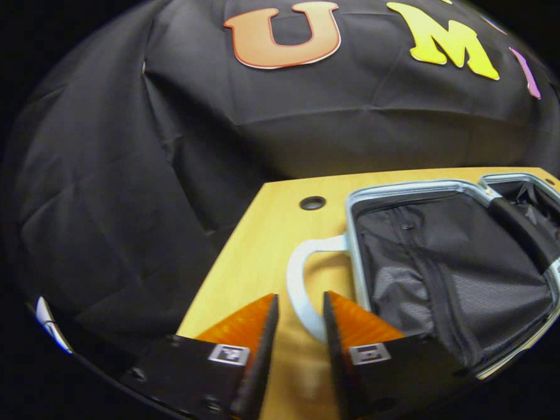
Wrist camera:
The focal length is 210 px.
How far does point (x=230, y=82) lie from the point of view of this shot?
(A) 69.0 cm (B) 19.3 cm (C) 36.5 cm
(C)
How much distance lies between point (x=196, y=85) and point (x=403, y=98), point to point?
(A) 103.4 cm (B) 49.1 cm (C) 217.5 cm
(B)
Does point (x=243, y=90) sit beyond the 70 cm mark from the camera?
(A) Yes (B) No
(B)
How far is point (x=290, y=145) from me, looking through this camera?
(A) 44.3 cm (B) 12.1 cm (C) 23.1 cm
(A)
